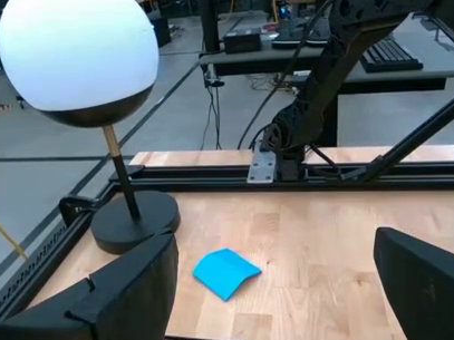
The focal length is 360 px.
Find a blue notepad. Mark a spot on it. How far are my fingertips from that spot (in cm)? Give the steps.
Where the fingertips would meet: at (275, 240), depth ≈ 11.0 cm
Blue notepad: at (222, 270), depth ≈ 53.5 cm
Forward = object depth - fingertip depth = 53.5 - 11.0 = 42.5 cm
Right of the fingertips ≈ -3.9 cm
Down from the fingertips ≈ 11.8 cm
Distance = √(forward² + right² + down²) = √(42.5² + (-3.9)² + 11.8²) = 44.3 cm
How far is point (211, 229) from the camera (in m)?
0.64
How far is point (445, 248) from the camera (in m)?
0.54
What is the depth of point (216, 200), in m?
0.71
